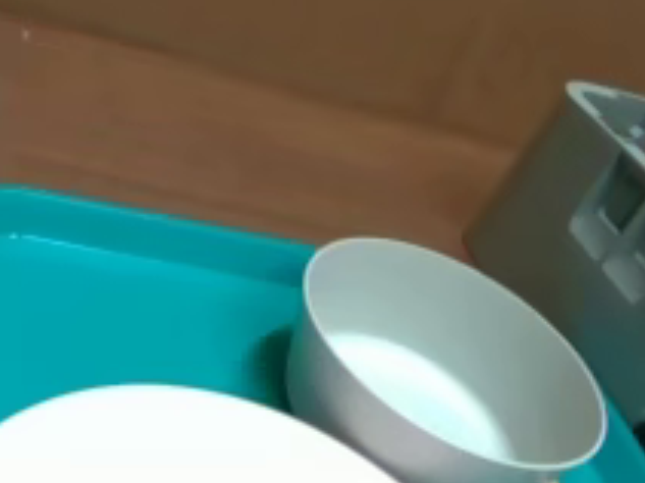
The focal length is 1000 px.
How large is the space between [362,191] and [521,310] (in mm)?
170

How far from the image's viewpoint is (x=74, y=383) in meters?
0.345

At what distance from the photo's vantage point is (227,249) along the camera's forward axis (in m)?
0.436

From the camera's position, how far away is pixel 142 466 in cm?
31.0

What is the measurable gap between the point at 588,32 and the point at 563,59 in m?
0.023

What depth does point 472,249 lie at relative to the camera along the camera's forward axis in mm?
566

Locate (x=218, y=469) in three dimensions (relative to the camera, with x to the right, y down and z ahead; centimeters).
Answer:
(-3.4, 7.3, 32.2)

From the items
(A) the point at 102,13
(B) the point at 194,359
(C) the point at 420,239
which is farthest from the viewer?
(A) the point at 102,13

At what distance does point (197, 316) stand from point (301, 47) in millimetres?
279

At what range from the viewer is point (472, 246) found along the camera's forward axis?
568 millimetres

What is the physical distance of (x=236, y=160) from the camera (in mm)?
538

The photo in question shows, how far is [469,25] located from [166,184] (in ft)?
0.869

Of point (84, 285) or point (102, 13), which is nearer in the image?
point (84, 285)

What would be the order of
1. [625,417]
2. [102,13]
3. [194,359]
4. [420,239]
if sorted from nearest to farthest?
[194,359]
[625,417]
[420,239]
[102,13]

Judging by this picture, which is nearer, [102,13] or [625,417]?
[625,417]

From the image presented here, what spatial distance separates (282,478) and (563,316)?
0.706ft

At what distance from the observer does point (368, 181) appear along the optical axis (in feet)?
1.913

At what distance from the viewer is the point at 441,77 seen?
674mm

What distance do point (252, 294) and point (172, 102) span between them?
173 millimetres

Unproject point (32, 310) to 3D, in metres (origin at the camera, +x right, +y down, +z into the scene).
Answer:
(-0.110, 0.026, 0.365)

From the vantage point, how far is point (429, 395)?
1.379 ft

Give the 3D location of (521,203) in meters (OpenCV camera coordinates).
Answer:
(0.101, -0.021, 0.540)
